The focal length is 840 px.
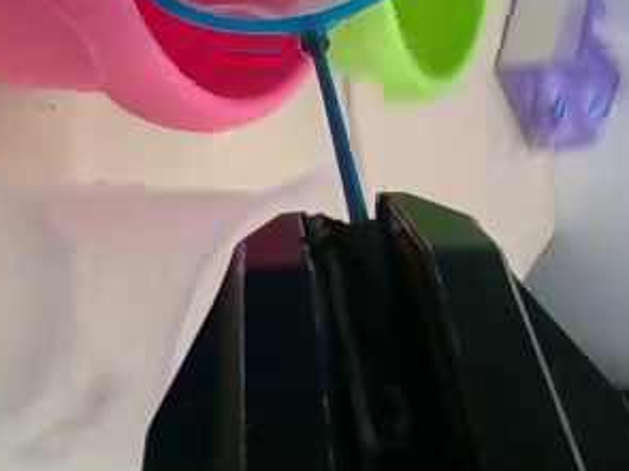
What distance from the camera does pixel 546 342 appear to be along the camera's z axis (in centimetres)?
6.7

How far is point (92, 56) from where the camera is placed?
17.8 cm

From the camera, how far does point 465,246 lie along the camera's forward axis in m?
0.074

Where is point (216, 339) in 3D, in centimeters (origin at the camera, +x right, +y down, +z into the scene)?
(-0.8, 0.9, 6.9)

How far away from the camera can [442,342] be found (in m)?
0.066

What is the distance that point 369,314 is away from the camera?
2.92 inches

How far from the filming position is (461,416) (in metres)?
0.062

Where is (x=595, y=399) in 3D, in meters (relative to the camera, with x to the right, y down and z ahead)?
(0.021, 0.012, 0.064)

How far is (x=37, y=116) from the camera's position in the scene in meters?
0.244

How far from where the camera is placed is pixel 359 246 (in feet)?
0.269

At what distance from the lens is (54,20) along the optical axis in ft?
0.577

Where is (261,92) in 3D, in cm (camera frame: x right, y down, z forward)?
(-1.4, -3.7, 21.4)
